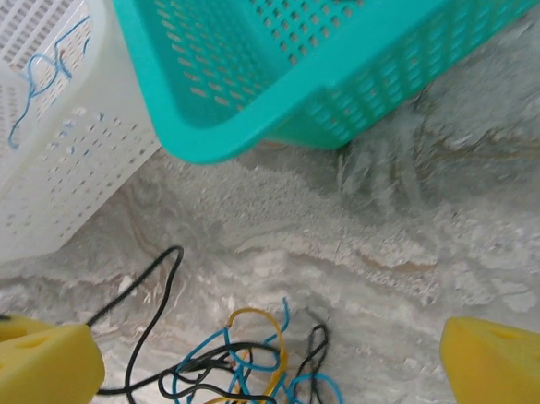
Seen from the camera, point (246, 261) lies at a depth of 9.1 in.
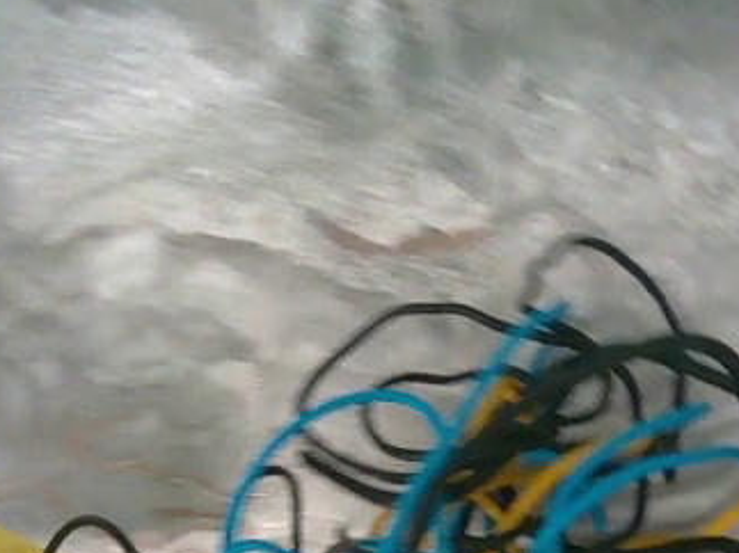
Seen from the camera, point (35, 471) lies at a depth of 8.9 in.
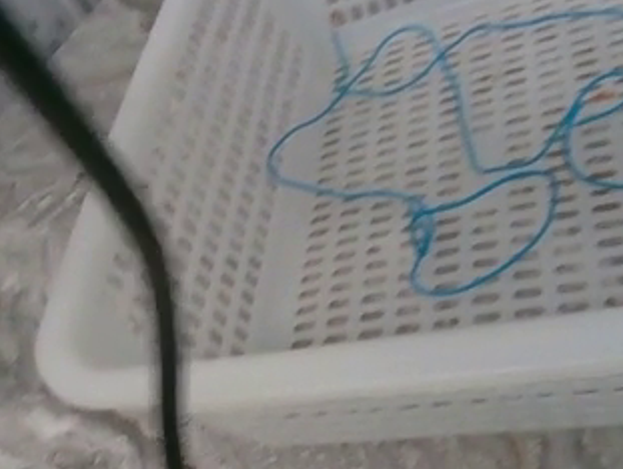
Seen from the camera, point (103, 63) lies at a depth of 25.5 in.
